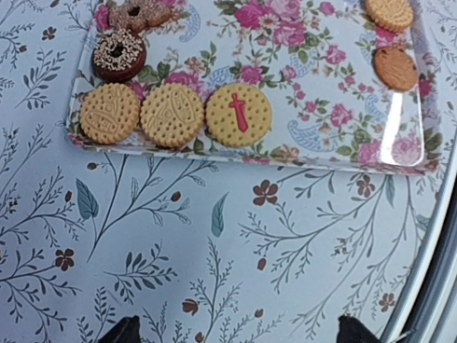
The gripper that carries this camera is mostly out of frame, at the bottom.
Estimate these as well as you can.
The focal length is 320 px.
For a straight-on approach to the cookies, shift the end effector 0.047 metres left and 0.030 metres up.
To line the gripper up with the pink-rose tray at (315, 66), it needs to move 0.061 metres right.
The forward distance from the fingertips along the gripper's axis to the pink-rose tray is 0.191 metres.
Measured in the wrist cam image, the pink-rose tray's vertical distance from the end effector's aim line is 0.062 metres up.
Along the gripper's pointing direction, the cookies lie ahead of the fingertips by 0.155 metres.
